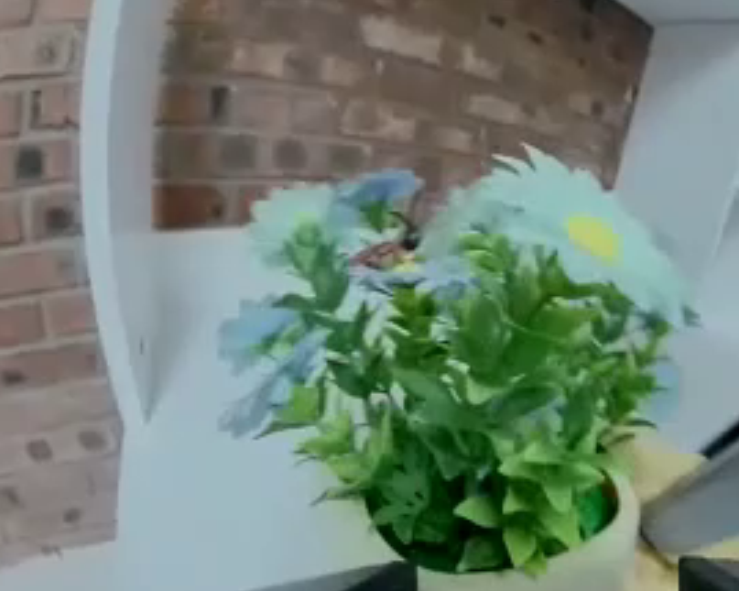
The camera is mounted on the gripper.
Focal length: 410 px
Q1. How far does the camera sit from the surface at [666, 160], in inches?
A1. roughly 22.2 in

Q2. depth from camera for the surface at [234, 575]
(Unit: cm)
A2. roughly 18.3 cm

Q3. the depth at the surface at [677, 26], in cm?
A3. roughly 52.5 cm

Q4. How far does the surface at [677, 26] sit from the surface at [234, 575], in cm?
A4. roughly 88.7 cm

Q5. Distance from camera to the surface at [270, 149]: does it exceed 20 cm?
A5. yes

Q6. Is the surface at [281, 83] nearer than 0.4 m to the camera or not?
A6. no

